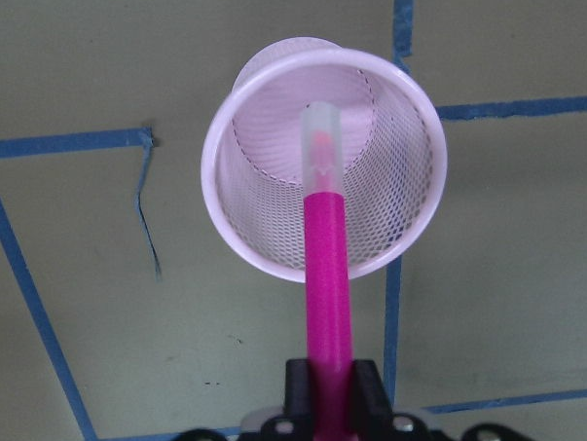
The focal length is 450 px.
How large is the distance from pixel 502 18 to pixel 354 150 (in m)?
0.10

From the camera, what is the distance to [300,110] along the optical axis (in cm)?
24.6

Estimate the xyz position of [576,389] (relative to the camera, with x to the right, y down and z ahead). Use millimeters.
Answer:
(234, 140, 369)

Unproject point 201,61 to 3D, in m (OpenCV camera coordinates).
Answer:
(-0.048, -0.082, 0.236)

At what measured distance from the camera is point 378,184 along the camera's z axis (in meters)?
0.22

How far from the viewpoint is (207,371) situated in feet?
1.10

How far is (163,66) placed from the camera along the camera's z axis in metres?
0.24

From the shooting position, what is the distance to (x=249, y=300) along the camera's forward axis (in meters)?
0.31

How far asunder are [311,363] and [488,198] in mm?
186

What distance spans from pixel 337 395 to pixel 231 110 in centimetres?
9.9

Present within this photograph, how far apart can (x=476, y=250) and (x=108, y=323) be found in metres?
0.25

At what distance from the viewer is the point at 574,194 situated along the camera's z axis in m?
0.28

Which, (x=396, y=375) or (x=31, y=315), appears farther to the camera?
(x=396, y=375)

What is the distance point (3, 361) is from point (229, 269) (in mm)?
179

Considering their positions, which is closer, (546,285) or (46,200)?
(46,200)

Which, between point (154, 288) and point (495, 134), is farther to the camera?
point (154, 288)

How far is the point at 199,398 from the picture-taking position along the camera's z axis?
347 millimetres

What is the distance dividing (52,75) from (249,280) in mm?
163

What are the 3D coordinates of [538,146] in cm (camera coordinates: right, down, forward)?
(14.6, -4.4, 26.9)

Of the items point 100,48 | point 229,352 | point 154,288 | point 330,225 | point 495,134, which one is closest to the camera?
point 330,225

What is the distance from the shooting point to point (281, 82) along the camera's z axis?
0.783 feet

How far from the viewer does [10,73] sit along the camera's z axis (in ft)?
0.77

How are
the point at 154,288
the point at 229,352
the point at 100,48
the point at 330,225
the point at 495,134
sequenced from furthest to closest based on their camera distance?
the point at 229,352
the point at 154,288
the point at 495,134
the point at 100,48
the point at 330,225
